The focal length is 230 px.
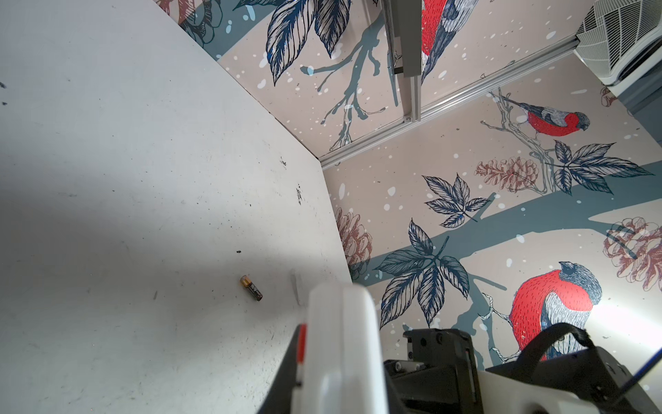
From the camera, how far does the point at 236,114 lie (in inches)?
18.85

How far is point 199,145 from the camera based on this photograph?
13.87 inches

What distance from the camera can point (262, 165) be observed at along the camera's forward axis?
0.510 meters

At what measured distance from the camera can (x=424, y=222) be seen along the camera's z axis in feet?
2.714

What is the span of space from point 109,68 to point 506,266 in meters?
0.963

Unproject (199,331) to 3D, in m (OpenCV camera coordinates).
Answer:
(-0.142, 0.132, 0.254)

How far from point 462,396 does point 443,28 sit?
0.747m

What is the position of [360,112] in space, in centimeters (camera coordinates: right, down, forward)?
(10.9, -29.5, 82.8)

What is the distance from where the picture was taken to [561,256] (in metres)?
0.667

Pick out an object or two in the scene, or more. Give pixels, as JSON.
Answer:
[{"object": "remote control", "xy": [340, 341]}]

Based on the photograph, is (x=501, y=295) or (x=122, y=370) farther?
(x=501, y=295)

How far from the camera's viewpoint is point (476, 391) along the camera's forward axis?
0.165 m

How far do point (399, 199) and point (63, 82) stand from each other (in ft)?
2.760

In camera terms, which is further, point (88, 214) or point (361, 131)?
point (361, 131)

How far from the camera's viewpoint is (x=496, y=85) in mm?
832

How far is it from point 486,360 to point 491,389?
2.360 feet

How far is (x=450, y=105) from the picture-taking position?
87.2 centimetres

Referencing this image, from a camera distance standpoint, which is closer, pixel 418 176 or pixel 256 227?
pixel 256 227
